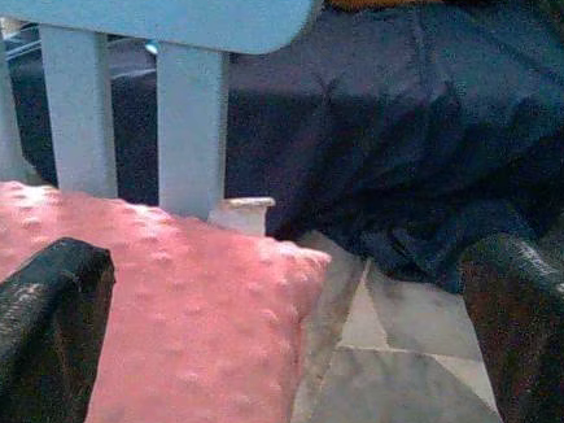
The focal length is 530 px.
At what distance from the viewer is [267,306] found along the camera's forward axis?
30.0cm

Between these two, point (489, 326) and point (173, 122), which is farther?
point (173, 122)

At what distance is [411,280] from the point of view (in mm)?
801

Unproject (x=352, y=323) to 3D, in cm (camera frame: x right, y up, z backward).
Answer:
(9.7, -15.9, -74.7)

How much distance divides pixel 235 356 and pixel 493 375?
0.623 ft

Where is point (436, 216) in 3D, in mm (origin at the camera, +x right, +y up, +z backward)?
(234, -8, -821)

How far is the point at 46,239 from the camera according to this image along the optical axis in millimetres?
318

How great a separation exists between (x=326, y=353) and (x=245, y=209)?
15.30 inches

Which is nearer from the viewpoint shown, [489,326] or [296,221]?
[489,326]

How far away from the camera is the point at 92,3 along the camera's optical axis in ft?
1.064

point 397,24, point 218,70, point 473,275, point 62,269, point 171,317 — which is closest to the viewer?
point 62,269

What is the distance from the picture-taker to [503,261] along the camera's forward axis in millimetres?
90

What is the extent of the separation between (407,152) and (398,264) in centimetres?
16.6

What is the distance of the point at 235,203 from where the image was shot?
0.387m

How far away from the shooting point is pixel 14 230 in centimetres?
32.3

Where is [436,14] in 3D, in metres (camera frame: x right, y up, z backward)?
(0.262, 0.335, -0.924)

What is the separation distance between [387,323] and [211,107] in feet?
1.657

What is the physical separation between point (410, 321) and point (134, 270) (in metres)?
0.538

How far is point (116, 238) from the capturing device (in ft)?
1.067

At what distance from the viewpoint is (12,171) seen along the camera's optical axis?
1.394 feet

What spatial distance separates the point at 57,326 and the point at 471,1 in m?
1.035

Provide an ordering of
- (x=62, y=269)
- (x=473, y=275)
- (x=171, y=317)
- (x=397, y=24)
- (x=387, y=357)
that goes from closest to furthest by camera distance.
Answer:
1. (x=62, y=269)
2. (x=473, y=275)
3. (x=171, y=317)
4. (x=387, y=357)
5. (x=397, y=24)

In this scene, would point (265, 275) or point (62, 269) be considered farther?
point (265, 275)
